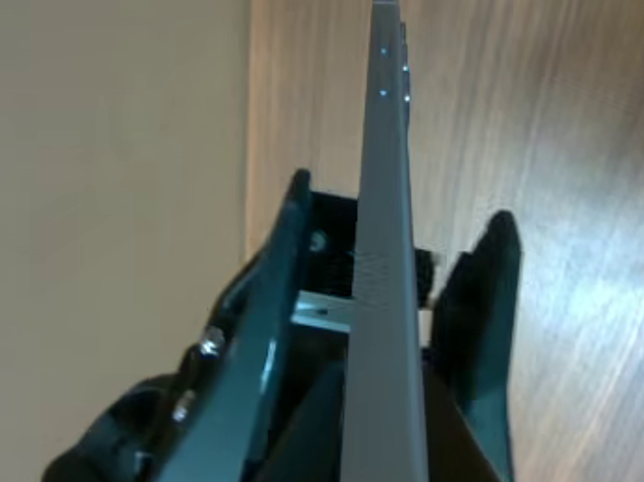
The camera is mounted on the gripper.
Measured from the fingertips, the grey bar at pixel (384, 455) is 0.030 m away.
